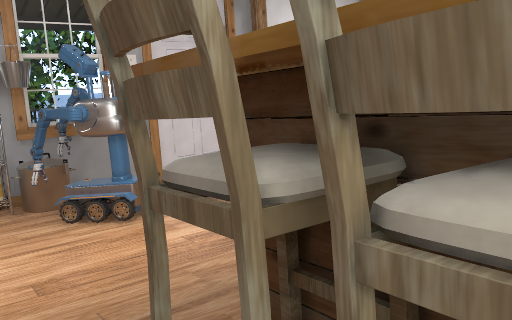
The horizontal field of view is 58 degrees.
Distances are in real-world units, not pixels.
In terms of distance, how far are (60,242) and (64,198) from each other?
19.81 inches

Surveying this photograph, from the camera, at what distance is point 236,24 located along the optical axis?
5.391 metres

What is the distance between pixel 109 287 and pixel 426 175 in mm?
1577

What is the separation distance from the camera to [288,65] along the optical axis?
4.241ft

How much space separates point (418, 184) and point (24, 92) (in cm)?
427.9

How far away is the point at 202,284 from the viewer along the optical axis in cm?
204.8

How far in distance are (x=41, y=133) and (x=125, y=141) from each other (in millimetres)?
623

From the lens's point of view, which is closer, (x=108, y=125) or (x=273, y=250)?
(x=273, y=250)

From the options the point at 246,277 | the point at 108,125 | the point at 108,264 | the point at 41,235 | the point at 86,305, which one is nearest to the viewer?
the point at 246,277

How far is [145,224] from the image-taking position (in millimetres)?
1114

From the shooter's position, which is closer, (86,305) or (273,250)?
(273,250)

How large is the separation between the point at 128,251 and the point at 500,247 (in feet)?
7.843

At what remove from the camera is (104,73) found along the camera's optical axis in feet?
10.927

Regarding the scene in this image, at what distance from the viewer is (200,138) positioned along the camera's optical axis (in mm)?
5225

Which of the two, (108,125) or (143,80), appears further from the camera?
(108,125)

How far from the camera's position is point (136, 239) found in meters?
2.834

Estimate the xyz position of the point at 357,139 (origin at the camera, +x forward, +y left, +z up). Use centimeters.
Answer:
(57.5, -12.6, 2.5)

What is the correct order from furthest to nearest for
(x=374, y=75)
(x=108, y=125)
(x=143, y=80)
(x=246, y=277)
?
(x=108, y=125) → (x=143, y=80) → (x=246, y=277) → (x=374, y=75)

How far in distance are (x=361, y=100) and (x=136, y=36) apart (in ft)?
1.644

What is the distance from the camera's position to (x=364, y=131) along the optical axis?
45.45 inches

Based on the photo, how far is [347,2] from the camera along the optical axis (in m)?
6.434

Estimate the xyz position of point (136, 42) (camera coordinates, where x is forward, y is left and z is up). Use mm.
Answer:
(847, 218, 214)

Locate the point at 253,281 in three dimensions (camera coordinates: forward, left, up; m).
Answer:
(0.782, 0.004, -0.205)
